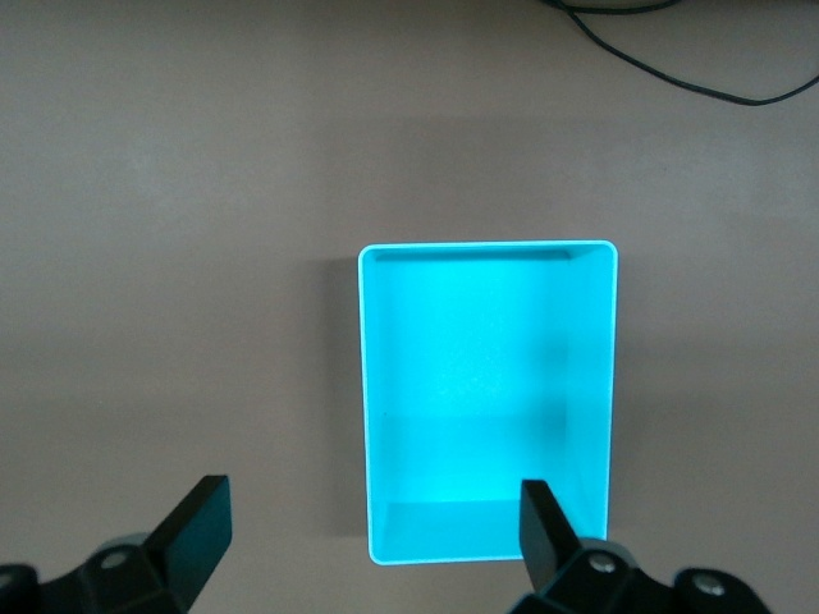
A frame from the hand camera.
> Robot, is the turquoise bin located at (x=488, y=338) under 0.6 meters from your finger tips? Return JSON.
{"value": true}
